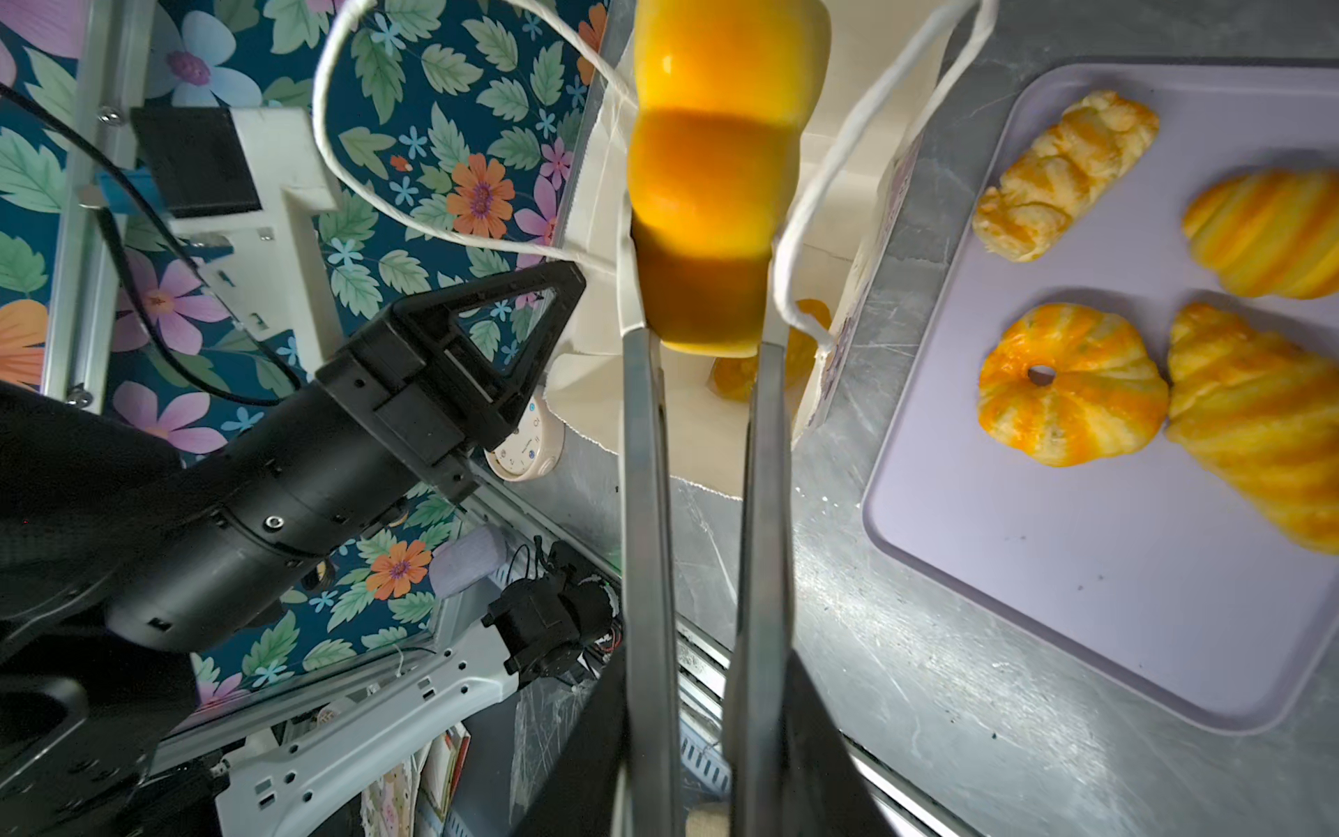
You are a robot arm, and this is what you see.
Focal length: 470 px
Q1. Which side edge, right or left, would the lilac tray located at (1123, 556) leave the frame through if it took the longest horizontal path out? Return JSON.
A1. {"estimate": "left"}

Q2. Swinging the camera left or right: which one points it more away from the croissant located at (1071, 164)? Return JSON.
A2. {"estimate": "left"}

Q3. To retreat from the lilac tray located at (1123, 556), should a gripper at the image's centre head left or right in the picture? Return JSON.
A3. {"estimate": "left"}

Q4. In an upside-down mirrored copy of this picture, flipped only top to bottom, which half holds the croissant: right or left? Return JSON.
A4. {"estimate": "right"}

